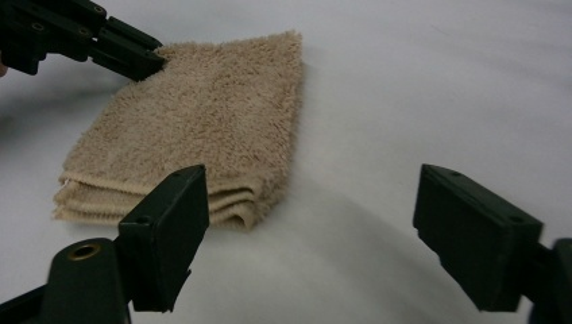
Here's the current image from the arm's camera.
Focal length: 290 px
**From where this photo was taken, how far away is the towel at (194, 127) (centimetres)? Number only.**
16.7

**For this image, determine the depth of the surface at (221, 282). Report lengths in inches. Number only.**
5.3

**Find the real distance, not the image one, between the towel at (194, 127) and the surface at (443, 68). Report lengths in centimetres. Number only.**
15.1

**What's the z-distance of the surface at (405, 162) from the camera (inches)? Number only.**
5.8

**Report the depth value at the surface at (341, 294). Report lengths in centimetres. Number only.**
12.2

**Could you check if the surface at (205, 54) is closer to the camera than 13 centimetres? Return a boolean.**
False

